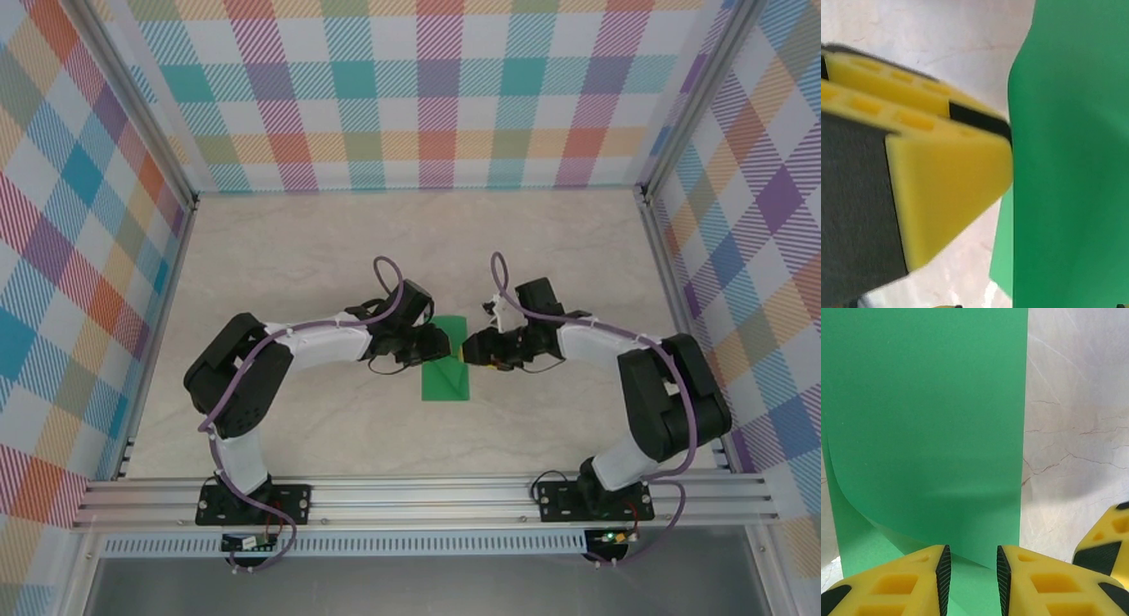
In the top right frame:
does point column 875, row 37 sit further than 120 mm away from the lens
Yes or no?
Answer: yes
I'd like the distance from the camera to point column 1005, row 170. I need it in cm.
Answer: 11.2 cm
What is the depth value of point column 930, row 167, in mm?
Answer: 94 mm
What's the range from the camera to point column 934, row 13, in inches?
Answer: 8.9 in
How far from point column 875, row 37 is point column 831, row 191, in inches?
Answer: 9.2 in
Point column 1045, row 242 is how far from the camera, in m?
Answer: 0.165 m
